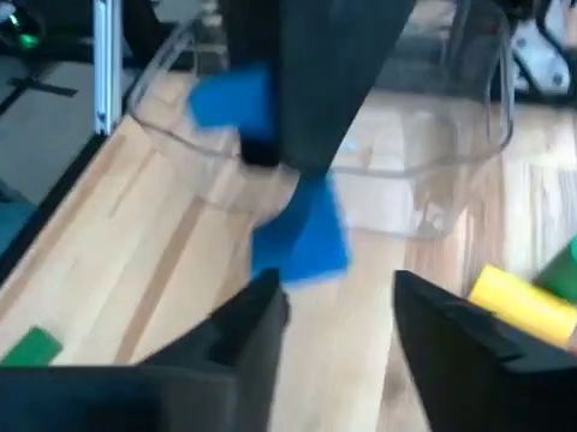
Query: Determine the left-right offset of the blue block near (230, 97) from the fingertips. (in cm) Leave out the unit. Use signs: + is right.
Result: -2.9
Query: For the blue block near (230, 97), give the up-or-down offset from the gripper's boresight in the wrist image. (in cm) Leave out the unit. Use signs: + is down.
Result: -5.0
